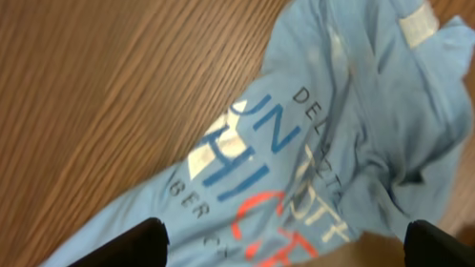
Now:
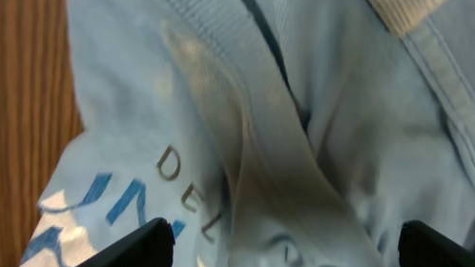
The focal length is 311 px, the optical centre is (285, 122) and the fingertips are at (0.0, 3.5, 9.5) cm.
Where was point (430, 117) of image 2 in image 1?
[420, 84]
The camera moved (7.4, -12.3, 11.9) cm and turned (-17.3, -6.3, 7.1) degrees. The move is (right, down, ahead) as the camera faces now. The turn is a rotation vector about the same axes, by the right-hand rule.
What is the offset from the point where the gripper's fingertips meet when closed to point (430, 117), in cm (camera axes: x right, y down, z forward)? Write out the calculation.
Same point in image 1: (420, 84)
Lens distortion: small
Without the rotation = (420, 84) rotated by (17.3, 6.3, -7.1) degrees = (466, -46)
Shift in y = -46 − 117 = -163 px
Pixels from centre = -46 − 122 = -168 px
Depth = (focal length × move down − pixels from centre × move ahead) ÷ shift = (311 × (-12.3) − (-168) × 11.9) ÷ (-163) = (-3825.3 − (-1999.2)) ÷ (-163) = -1826.1 ÷ (-163) = 11.2 cm
Right of the camera = (x − centre x) × depth ÷ focal length = (430 − 285) × 11.2 ÷ 311 = 5.2 cm
Down from the camera = (y − centre y) × depth ÷ focal length = (117 − 122) × 11.2 ÷ 311 = -0.2 cm
From the fingertips = (right, down, depth) − fingertips = (5.2, -0.2, 11.2) − (0.0, 3.5, 9.5) = (5.2, -3.7, 1.7) cm
If I closed now, would that point be between the fingertips? no
